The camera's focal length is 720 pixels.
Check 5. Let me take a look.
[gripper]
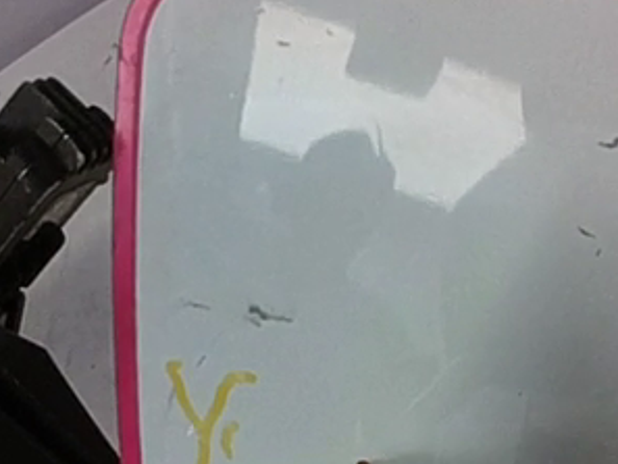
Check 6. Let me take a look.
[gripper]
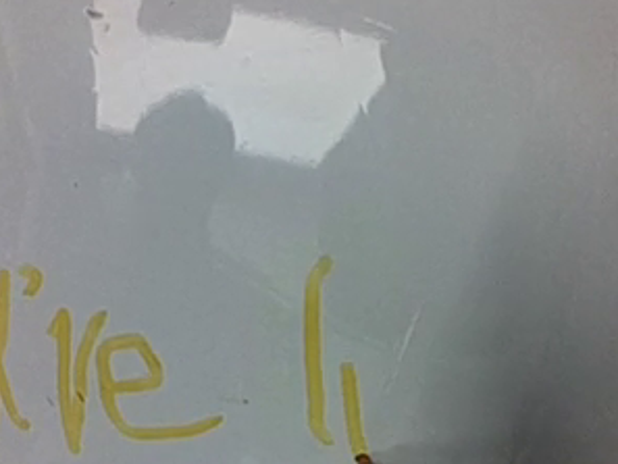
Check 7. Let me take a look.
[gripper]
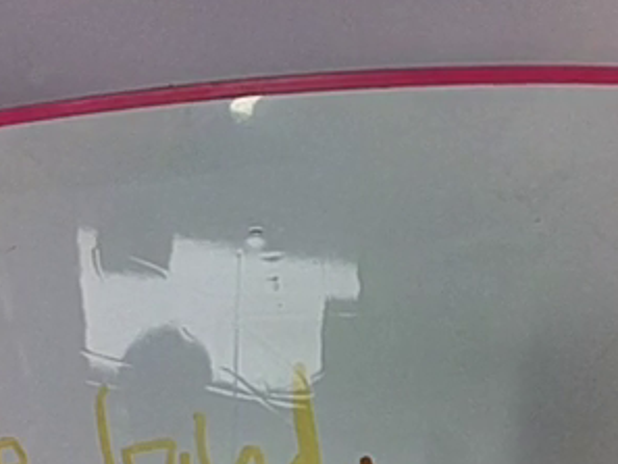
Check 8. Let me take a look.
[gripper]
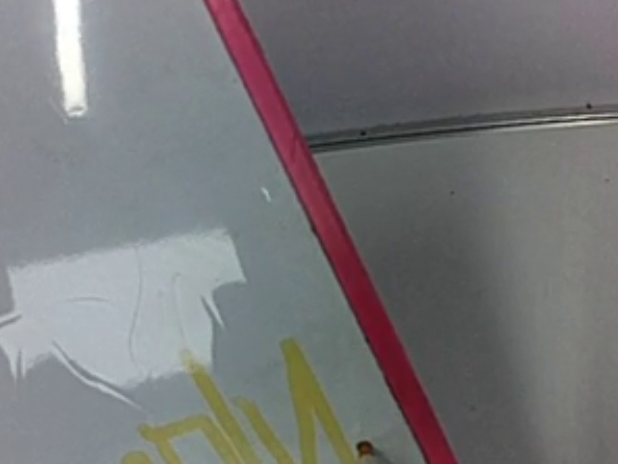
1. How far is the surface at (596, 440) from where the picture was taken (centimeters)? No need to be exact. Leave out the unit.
27
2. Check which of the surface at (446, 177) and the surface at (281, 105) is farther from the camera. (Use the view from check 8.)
surface at (446, 177)
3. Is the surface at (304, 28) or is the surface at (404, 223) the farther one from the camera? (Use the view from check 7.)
surface at (304, 28)
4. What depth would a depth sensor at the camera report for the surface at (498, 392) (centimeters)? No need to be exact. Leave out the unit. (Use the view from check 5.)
14
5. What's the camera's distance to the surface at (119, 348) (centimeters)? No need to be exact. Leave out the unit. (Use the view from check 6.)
16
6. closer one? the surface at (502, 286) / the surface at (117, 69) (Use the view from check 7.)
surface at (502, 286)
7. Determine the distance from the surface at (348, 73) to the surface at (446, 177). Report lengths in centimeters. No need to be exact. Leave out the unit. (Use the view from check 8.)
10
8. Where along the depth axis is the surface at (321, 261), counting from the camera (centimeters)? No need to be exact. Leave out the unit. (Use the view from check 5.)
15
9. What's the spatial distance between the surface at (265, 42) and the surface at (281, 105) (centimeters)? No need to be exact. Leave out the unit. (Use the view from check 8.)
33
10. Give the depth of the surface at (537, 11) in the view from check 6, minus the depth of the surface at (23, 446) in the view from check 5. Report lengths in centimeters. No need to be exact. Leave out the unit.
-5
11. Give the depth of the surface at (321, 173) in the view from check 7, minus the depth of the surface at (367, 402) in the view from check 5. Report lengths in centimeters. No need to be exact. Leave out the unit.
7
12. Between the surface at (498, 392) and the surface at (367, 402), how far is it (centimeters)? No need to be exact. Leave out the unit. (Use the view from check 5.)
3
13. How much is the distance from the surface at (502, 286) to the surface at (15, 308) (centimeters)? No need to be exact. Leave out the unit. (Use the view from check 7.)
16
